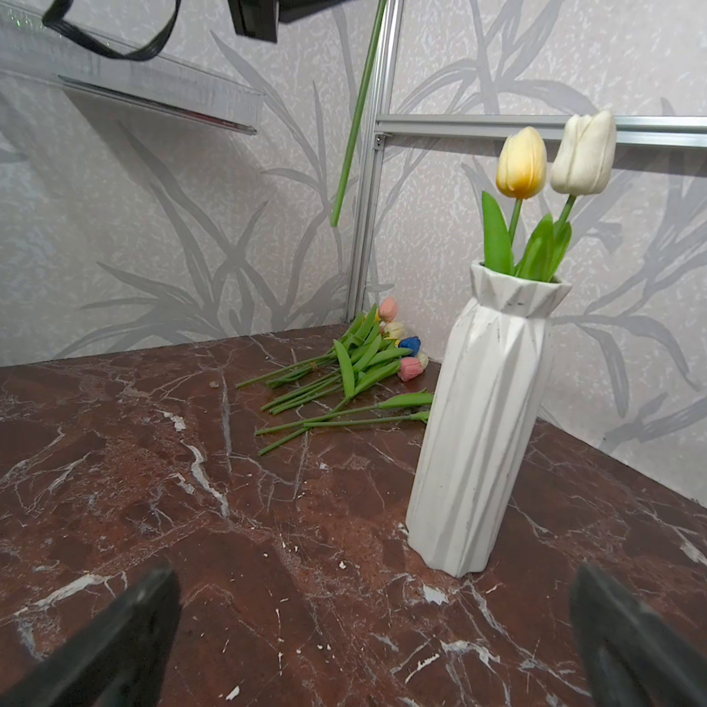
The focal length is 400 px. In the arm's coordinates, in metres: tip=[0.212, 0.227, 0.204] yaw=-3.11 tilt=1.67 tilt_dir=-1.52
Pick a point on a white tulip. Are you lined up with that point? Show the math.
White tulip: pixel (579, 175)
Spot straight below the gripper: below the picture
Offset right in the picture ~ 0.114 m
Offset up in the picture ~ 0.187 m
Picture right, in the arm's axes = (cos(yaw), sin(yaw)) = (cos(-3.11), sin(-3.11)) = (-1.000, -0.032)
Picture up, in the arm's axes = (-sin(yaw), cos(yaw)) = (0.032, -1.000)
Move = offset right * picture right + offset up * picture up = 0.114 * (-1.000, -0.032) + 0.187 * (0.032, -1.000) = (-0.108, -0.191) m
Target = tip + move = (0.212, 0.227) + (-0.108, -0.191) = (0.104, 0.036) m
Distance to move = sqrt((-0.108)**2 + (-0.191)**2) = 0.219 m
Lined up (within 0.02 m)? 0.219 >= 0.02, so no
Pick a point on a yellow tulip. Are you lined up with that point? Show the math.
Yellow tulip: pixel (520, 180)
Spot straight below the gripper: below the picture
Offset right in the picture ~ 0.098 m
Offset up in the picture ~ 0.237 m
Picture right, in the arm's axes = (cos(yaw), sin(yaw)) = (cos(-3.11), sin(-3.11)) = (-1.000, -0.032)
Picture up, in the arm's axes = (-sin(yaw), cos(yaw)) = (0.032, -1.000)
Move = offset right * picture right + offset up * picture up = 0.098 * (-1.000, -0.032) + 0.237 * (0.032, -1.000) = (-0.090, -0.240) m
Target = tip + move = (0.212, 0.227) + (-0.090, -0.240) = (0.122, -0.013) m
Distance to move = sqrt((-0.090)**2 + (-0.240)**2) = 0.256 m
Lined up (within 0.02 m)? 0.256 >= 0.02, so no
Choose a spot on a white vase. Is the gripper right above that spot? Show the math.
White vase: pixel (496, 359)
Spot straight below the gripper: below the picture
Offset right in the picture ~ 0.094 m
Offset up in the picture ~ 0.193 m
Picture right, in the arm's axes = (cos(yaw), sin(yaw)) = (cos(-3.11), sin(-3.11)) = (-1.000, -0.032)
Picture up, in the arm's axes = (-sin(yaw), cos(yaw)) = (0.032, -1.000)
Move = offset right * picture right + offset up * picture up = 0.094 * (-1.000, -0.032) + 0.193 * (0.032, -1.000) = (-0.088, -0.196) m
Target = tip + move = (0.212, 0.227) + (-0.088, -0.196) = (0.124, 0.031) m
Distance to move = sqrt((-0.088)**2 + (-0.196)**2) = 0.215 m
Lined up (within 0.02 m)? 0.215 >= 0.02, so no
